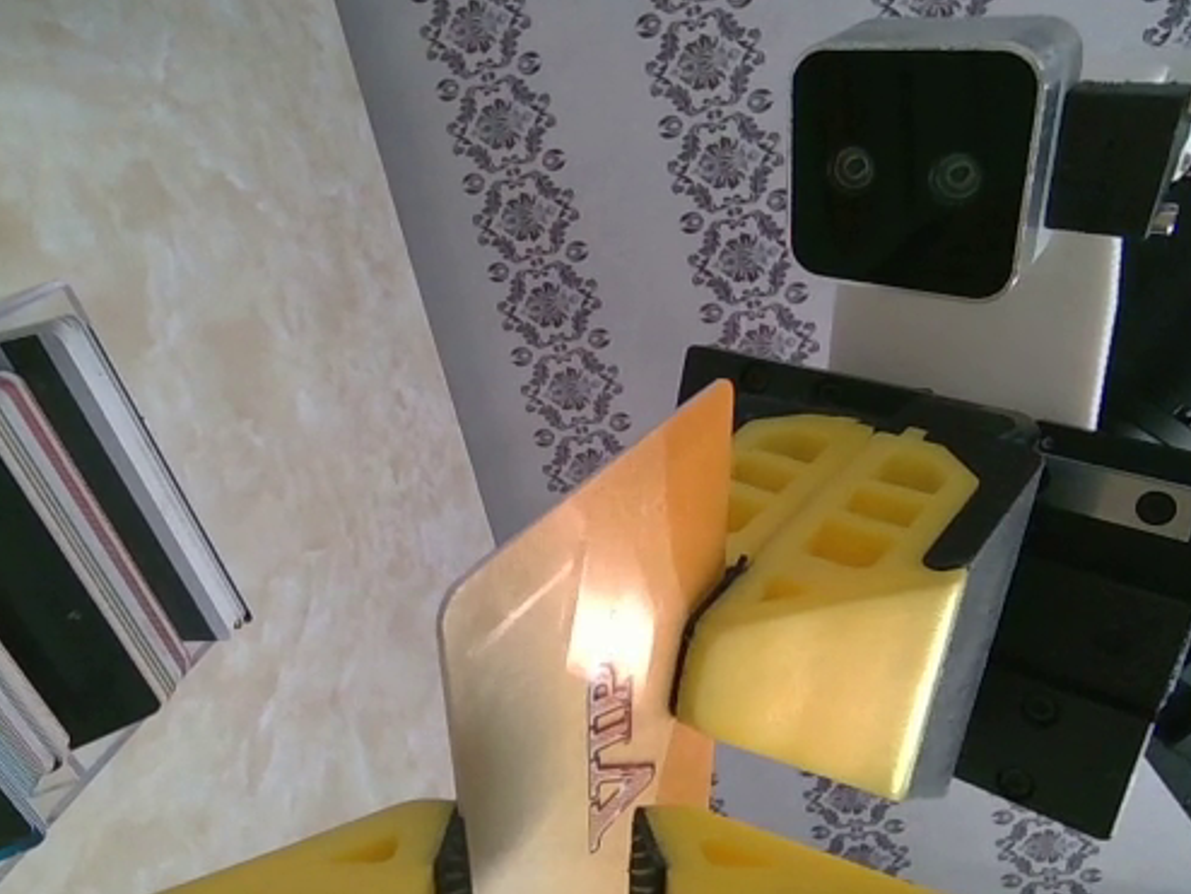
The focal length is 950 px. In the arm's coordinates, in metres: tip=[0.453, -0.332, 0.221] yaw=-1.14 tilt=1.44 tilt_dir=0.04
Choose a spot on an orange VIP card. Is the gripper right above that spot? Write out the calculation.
Orange VIP card: pixel (575, 642)
Where the gripper would land: (520, 852)
Offset right in the image: about -0.010 m (as if seen from straight overhead; perspective puts the point's pixel right of the landing spot)
Offset up in the image: about 0.018 m
Image right, in the arm's axes = (cos(yaw), sin(yaw)) = (cos(-1.14), sin(-1.14)) = (0.418, -0.909)
Image up, in the arm's axes = (-sin(yaw), cos(yaw)) = (0.909, 0.418)
Move = offset right * image right + offset up * image up = -0.010 * (0.418, -0.909) + 0.018 * (0.909, 0.418) = (0.012, 0.017) m
Target = tip + move = (0.453, -0.332) + (0.012, 0.017) = (0.465, -0.315) m
Length of the move = sqrt(0.012^2 + 0.017^2) = 0.021 m
Lined up (within 0.02 m)? 0.021 >= 0.02, so no
